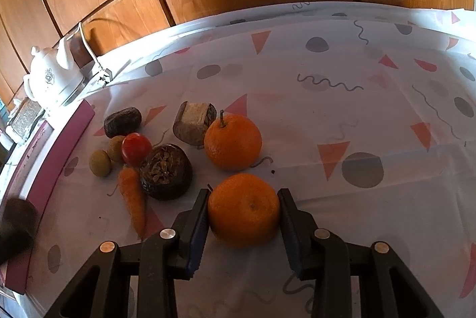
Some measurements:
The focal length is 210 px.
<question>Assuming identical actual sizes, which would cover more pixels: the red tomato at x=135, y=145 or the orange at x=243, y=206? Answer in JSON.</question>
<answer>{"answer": "the orange"}</answer>
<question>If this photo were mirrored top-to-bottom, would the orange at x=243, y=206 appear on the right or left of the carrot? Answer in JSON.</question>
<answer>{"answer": "right"}</answer>
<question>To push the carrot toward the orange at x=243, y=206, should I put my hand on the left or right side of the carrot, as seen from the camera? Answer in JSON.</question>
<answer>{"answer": "left"}</answer>
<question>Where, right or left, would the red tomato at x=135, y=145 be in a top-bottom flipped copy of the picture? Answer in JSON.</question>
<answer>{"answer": "left"}</answer>
